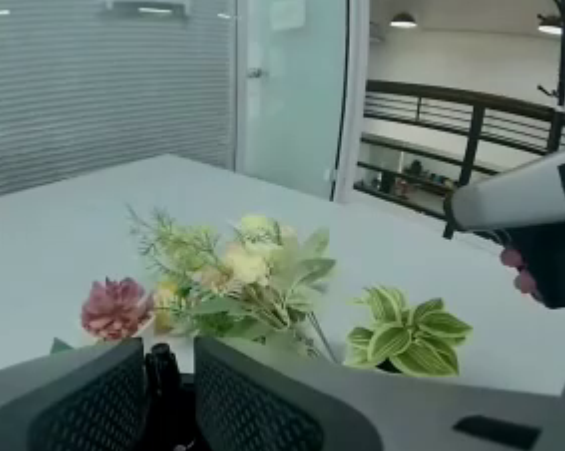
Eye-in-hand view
Prompt: closer one? pixel (206,106) / pixel (290,156)
Response: pixel (206,106)

Prompt: How far apart, point to point, are pixel (282,112) and pixel (56,78)?
Response: about 161.0 centimeters

Prompt: Where along the depth axis is pixel (180,68), counting from the camera?
Response: about 97.2 centimeters

Prompt: Pixel (282,112) vs pixel (288,202): is the first one farther from the camera?
Response: yes

Prompt: Which of pixel (56,78) and pixel (402,278) is at the greater distance from the camera?
Response: pixel (56,78)

